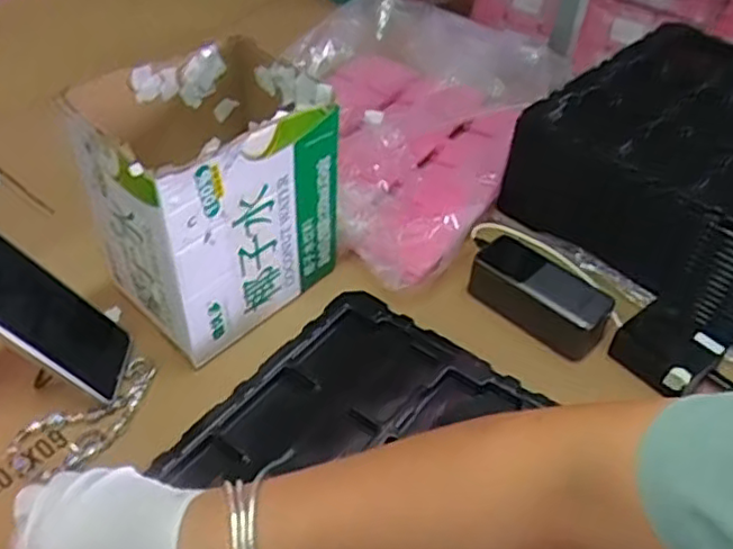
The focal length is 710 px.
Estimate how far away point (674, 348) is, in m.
0.63
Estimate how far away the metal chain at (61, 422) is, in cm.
58.6
